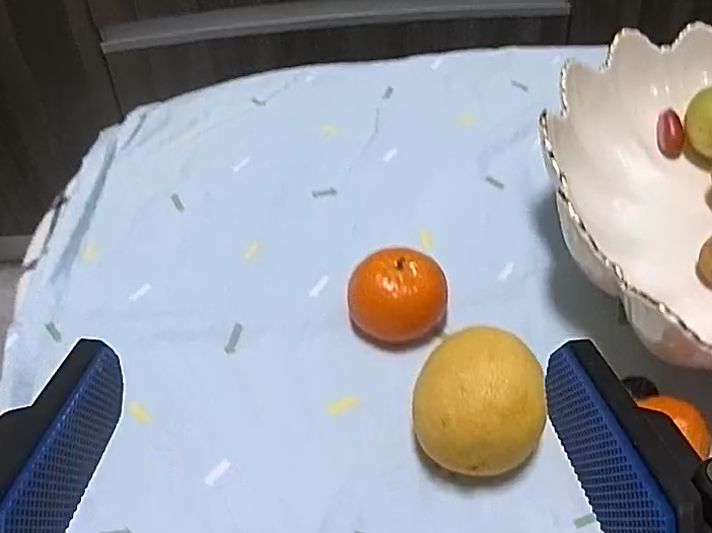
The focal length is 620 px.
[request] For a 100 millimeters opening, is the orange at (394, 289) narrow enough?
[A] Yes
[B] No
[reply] [A]
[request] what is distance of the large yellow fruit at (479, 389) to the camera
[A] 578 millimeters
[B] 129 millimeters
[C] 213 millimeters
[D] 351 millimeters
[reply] [C]
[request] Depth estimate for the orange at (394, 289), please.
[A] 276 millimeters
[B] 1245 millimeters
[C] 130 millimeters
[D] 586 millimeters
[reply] [A]
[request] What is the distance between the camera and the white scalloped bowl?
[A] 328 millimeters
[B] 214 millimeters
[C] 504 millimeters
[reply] [A]
